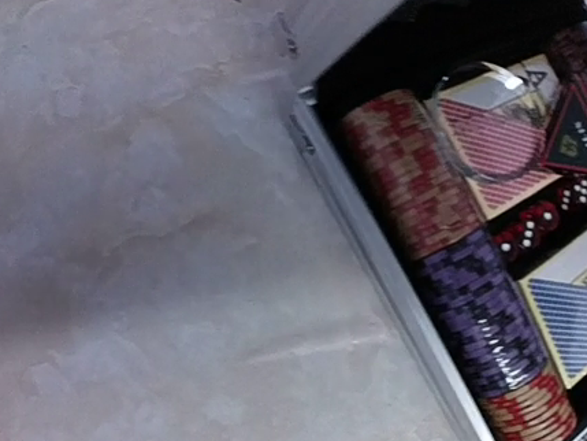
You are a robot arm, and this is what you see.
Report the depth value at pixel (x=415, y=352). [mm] about 217 millimeters
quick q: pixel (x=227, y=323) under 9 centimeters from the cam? no
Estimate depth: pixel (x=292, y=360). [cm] about 21.1 centimeters
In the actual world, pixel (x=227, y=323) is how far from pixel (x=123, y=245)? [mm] about 58 millimeters
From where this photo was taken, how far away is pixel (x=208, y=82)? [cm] about 22.9 centimeters
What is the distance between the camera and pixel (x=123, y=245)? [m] about 0.209 meters
